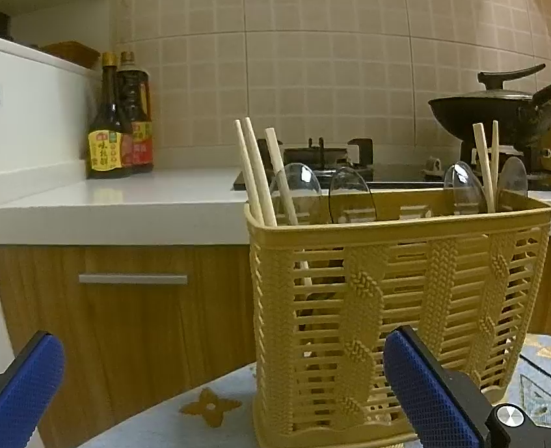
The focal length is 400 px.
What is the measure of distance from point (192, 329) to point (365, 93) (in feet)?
2.578

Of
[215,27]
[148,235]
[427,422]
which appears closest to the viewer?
[427,422]

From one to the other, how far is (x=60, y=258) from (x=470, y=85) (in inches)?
43.21

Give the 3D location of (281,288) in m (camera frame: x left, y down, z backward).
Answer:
(-0.003, 0.030, -0.187)

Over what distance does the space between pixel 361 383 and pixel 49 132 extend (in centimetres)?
69.0

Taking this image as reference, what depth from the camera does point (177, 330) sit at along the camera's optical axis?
1.603 feet

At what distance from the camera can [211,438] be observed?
23.1 centimetres

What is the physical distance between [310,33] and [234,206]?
2.369 feet

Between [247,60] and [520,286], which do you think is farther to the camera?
[247,60]

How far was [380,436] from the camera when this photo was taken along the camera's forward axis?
21.9 centimetres

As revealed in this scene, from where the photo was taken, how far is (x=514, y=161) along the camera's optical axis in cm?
24.7

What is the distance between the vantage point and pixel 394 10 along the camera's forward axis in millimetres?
961

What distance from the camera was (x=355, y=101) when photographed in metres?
1.010

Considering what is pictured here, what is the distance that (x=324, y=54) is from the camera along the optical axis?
3.218ft

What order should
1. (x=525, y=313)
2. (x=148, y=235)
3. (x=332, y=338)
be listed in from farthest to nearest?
1. (x=148, y=235)
2. (x=525, y=313)
3. (x=332, y=338)

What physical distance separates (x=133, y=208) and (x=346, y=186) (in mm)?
290

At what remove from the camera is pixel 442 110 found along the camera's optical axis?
782 millimetres

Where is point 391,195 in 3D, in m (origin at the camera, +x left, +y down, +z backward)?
(-0.078, -0.019, -0.259)

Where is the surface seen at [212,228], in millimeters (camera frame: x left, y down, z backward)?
(72, 5, -453)

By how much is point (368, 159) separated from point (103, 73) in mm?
576

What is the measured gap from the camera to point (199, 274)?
0.471 meters

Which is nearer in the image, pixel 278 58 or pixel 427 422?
pixel 427 422
